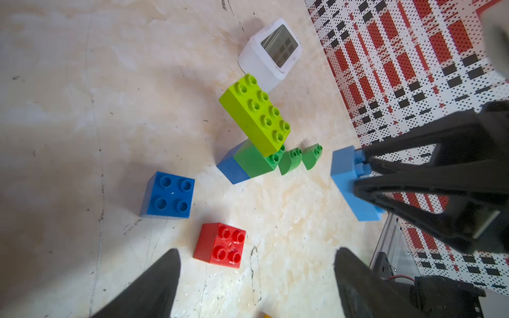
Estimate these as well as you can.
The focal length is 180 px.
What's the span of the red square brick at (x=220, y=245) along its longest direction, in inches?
1.8 inches
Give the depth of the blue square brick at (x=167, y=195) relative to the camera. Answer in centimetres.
14.2 centimetres
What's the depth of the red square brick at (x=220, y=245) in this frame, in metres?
0.160 metres
